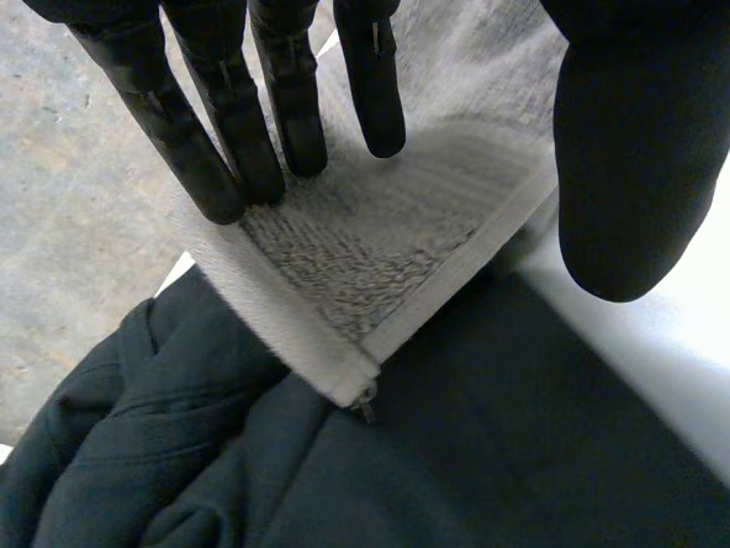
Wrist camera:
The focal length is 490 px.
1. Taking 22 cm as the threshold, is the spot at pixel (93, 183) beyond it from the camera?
yep
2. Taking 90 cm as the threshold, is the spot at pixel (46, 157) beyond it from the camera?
nope
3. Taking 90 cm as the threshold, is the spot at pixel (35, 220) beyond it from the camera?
nope
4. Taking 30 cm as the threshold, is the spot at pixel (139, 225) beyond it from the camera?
yep
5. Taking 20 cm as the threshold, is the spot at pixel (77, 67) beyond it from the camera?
yep
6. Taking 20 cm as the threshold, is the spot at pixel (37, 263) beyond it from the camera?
yep
